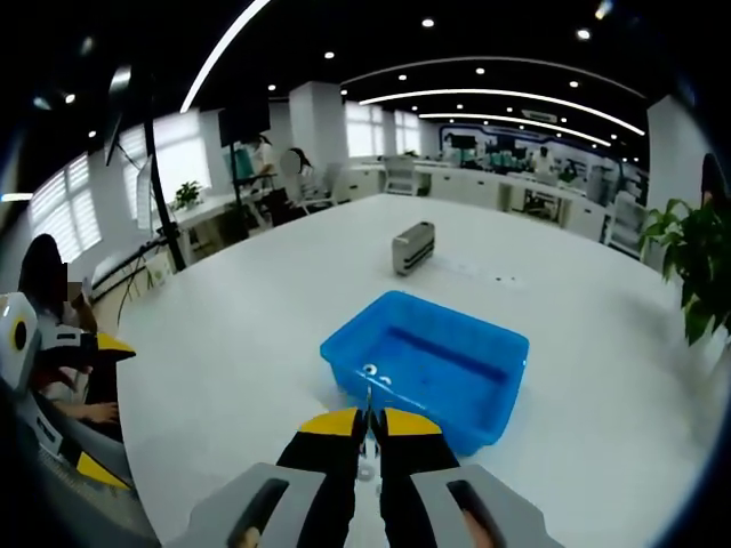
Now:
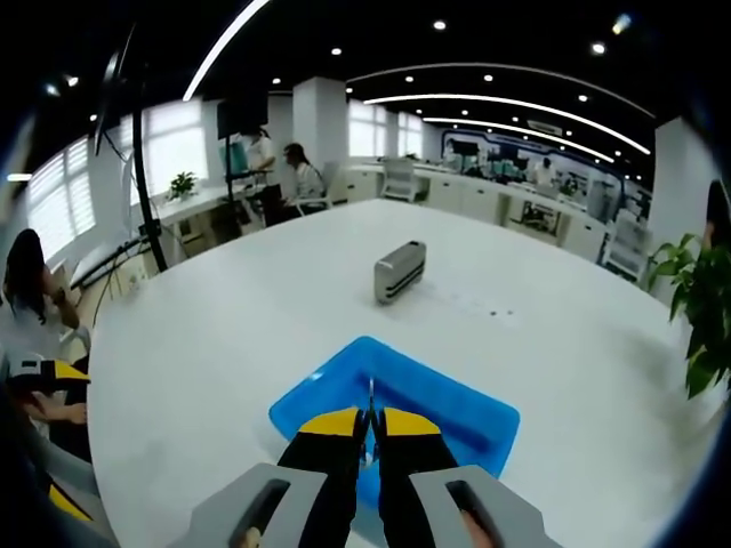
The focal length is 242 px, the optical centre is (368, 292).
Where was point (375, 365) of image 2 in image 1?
[402, 317]
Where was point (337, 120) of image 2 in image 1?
[335, 122]
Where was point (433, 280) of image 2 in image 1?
[444, 255]
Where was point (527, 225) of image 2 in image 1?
[529, 213]
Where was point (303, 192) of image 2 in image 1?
[307, 193]
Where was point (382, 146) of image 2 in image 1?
[380, 145]
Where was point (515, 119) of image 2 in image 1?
[510, 109]
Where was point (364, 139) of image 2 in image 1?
[363, 140]
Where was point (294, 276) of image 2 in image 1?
[316, 260]
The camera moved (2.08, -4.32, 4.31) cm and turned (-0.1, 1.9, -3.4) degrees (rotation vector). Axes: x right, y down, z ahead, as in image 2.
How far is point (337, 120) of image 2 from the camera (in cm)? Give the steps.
Match in image 1: (335, 122)
Lens distortion: too large to triangulate
Estimated depth: about 347.8 cm
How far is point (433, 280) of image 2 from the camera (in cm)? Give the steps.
Match in image 1: (444, 255)
Lens distortion: small
Corrected for the turn = (444, 255) rotated by (0.1, -1.9, 3.4) degrees = (437, 259)
Disparity in y = 259 - 280 = -21 px
Pixels from centre = 259 - 292 = -33 px
Depth = (focal length * move down - pixels from centre * move ahead) / disparity = (242 * (-4.32) - (-33) * 4.31) / (-21) = (-1045.44 - (-142.23)) / (-21) = -903.21 / (-21) = 43.0 cm
